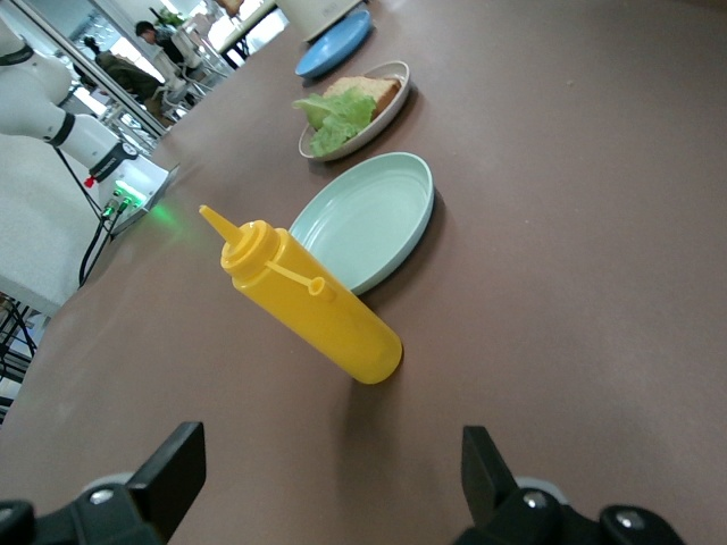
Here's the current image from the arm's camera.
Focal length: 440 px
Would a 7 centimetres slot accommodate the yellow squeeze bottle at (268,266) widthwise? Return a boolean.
true
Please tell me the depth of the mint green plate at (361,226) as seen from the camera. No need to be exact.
About 47 centimetres.
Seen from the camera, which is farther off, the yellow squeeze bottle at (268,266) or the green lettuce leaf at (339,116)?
The green lettuce leaf is farther.
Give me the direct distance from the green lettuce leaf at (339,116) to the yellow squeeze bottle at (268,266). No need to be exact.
They're about 41 centimetres apart.
